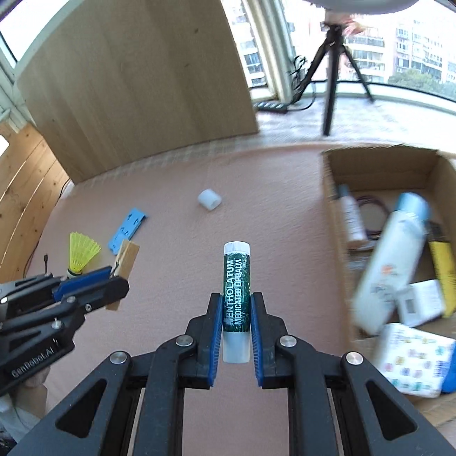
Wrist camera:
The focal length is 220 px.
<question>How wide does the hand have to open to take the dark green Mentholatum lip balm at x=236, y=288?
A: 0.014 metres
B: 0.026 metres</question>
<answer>A</answer>
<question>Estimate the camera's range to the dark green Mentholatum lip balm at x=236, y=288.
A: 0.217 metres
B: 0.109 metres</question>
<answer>B</answer>
